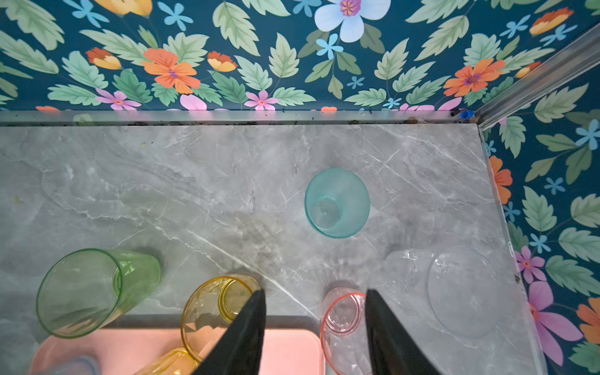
- What distance along the pointing axis separates the jaws from the salmon-pink tray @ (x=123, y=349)?
- approximately 10.2cm
- For the hand to aim right at the salmon-pink tray, up or down according to its camera?
- down
- You're trying to reach the salmon-pink tray. Move left or right?
- left
